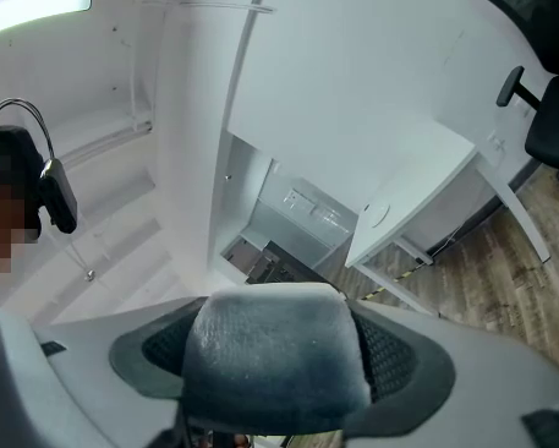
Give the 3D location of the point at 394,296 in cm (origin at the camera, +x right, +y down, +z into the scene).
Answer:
(111.1, 71.8, 158.0)

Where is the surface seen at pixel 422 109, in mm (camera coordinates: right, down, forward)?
(895, -691, 851)

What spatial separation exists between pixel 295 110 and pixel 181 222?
9.887 feet

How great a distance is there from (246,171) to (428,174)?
4.189 meters

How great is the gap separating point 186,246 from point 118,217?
1.590 m

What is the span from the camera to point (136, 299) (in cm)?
452.9

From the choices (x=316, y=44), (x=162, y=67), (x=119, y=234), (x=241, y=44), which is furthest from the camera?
(x=119, y=234)

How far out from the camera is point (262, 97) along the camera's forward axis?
1290mm

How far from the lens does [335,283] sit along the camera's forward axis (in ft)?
10.918

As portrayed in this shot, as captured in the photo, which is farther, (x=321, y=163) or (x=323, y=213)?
(x=323, y=213)

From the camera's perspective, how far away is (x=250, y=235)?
5902 millimetres

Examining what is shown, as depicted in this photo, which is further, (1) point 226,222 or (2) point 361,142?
(1) point 226,222

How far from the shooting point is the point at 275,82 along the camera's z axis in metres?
1.169

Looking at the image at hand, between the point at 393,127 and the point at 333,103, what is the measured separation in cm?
43.8

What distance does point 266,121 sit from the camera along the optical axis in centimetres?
141.3

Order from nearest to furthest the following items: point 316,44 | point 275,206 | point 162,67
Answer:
point 316,44
point 162,67
point 275,206

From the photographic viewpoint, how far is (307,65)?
100.1 cm

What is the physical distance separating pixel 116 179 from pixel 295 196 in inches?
146.15

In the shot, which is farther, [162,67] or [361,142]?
[162,67]

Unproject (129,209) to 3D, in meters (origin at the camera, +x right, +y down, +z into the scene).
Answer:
(-2.986, -0.236, 3.041)

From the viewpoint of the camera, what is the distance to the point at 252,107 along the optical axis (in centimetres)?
137.8

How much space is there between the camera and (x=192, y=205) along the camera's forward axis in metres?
2.719

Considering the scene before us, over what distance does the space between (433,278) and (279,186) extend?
148.29 inches
